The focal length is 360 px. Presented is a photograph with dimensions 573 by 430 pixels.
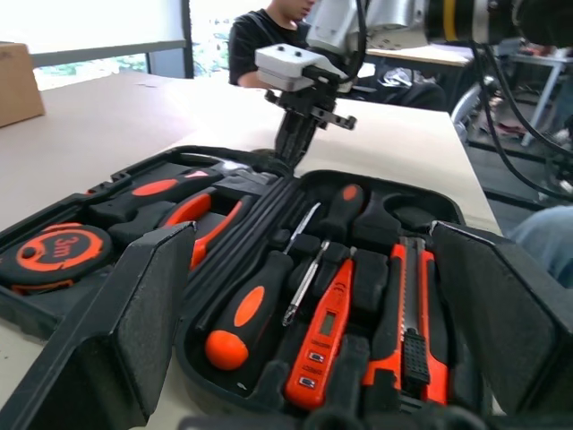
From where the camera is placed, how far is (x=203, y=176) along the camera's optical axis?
0.323 m

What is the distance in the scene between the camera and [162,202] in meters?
0.279

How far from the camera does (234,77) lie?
45.47 inches

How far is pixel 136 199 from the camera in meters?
0.276

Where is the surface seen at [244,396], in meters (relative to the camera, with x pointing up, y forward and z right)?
(-0.083, 0.162, -0.019)

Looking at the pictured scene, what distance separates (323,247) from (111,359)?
196 millimetres

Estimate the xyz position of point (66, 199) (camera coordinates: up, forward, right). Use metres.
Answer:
(0.013, 0.265, -0.164)

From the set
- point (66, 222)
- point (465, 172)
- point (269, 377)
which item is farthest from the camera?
point (465, 172)

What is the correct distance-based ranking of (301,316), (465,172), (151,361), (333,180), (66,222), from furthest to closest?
(465,172) > (333,180) > (66,222) > (301,316) > (151,361)

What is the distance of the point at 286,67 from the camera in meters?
0.299

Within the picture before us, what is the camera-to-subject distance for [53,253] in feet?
0.697

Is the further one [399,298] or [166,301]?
[399,298]

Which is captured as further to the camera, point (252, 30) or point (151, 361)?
point (252, 30)

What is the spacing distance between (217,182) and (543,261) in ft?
2.647

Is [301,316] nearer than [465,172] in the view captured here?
Yes

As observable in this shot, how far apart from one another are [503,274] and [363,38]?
0.290 meters

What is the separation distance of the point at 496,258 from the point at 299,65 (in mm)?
262

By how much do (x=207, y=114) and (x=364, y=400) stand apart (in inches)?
21.28

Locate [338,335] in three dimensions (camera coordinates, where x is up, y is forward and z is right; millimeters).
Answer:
(-61, 181, 27)

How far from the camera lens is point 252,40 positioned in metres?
1.101

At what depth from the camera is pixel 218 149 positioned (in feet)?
1.233

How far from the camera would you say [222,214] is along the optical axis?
28.7 centimetres

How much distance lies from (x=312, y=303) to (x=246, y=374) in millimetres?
57
